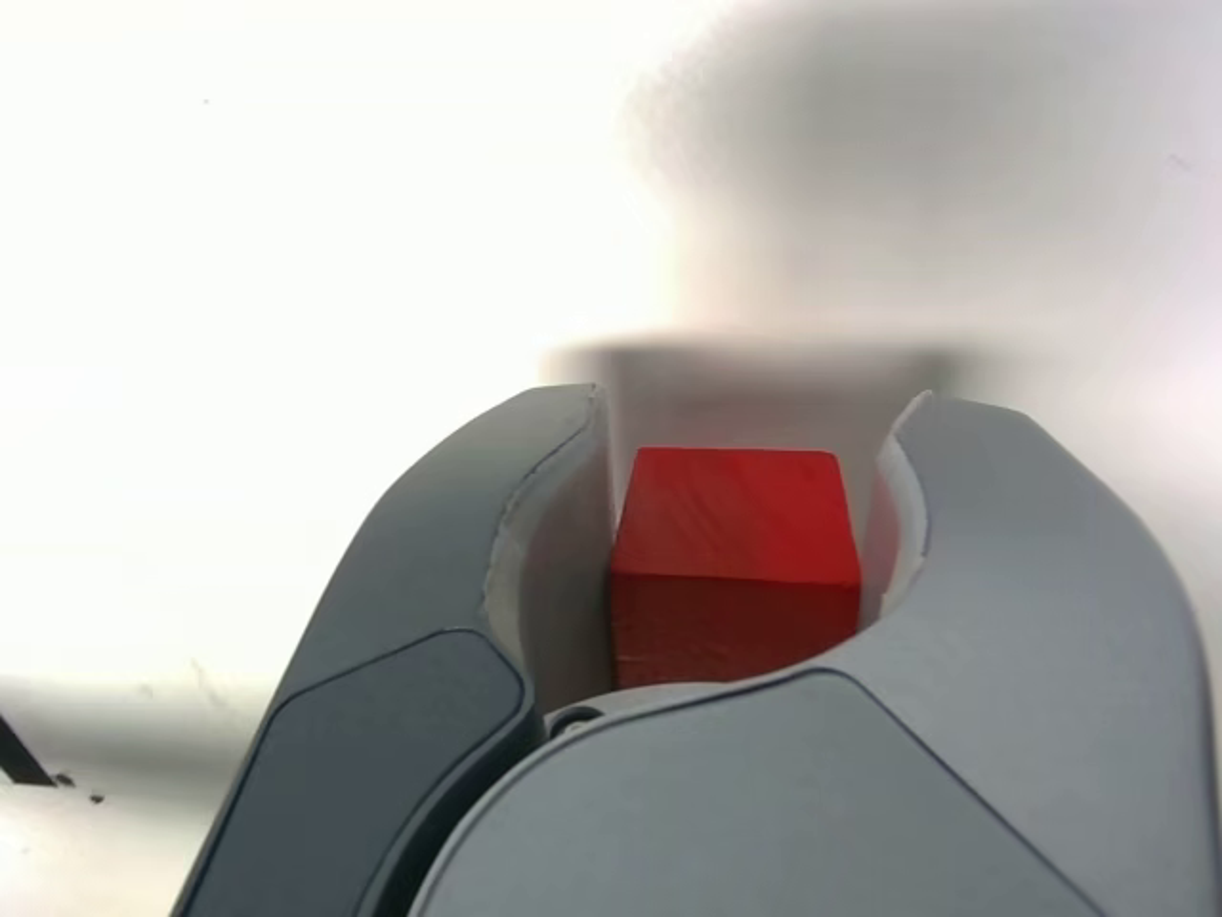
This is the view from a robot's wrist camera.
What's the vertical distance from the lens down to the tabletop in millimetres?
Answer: It's 149 mm up.
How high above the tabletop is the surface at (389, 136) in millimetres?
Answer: Its height is 0 mm.
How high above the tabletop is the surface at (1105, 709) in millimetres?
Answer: Its height is 105 mm.
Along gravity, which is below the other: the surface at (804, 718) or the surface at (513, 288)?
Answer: It's the surface at (513, 288).
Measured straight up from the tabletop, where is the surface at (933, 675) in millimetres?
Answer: Its height is 103 mm.
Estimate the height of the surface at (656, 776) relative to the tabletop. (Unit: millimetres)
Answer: Its height is 114 mm.
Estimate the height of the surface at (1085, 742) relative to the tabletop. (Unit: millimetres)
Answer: It's 109 mm up.
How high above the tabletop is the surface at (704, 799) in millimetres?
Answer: Its height is 115 mm.
